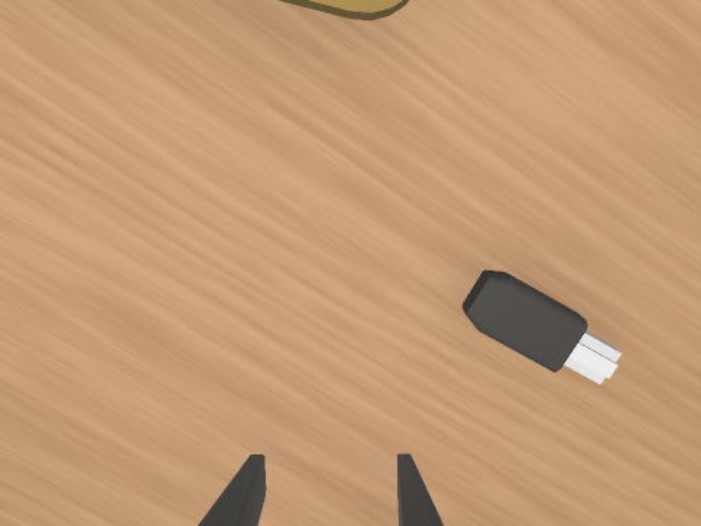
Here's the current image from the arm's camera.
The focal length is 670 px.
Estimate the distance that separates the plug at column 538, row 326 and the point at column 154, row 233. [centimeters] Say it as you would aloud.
Twelve centimetres.
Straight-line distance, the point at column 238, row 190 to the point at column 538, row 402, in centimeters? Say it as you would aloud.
Twelve centimetres.
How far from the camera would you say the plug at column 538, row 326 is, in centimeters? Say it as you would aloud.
Twenty centimetres.
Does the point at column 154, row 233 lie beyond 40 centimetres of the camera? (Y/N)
N.
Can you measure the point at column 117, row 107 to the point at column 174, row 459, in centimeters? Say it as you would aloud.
Eleven centimetres.
